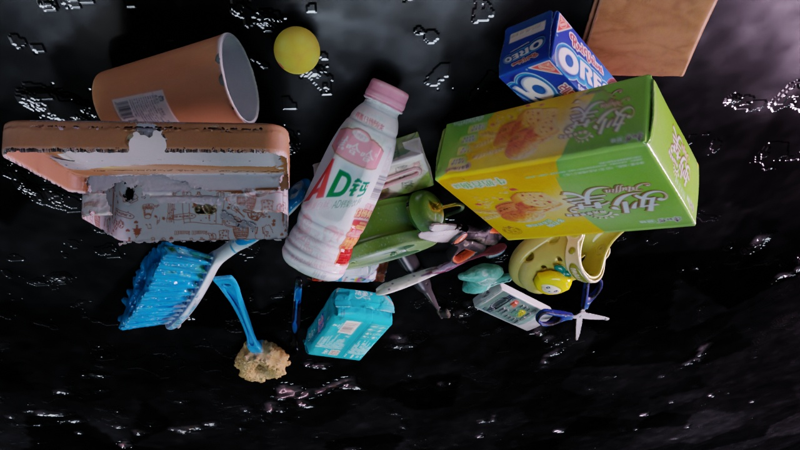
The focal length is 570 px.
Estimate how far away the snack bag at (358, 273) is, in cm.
75.6
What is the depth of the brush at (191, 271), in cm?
68.4
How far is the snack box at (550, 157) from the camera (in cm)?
56.6
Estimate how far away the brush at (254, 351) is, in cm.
82.8
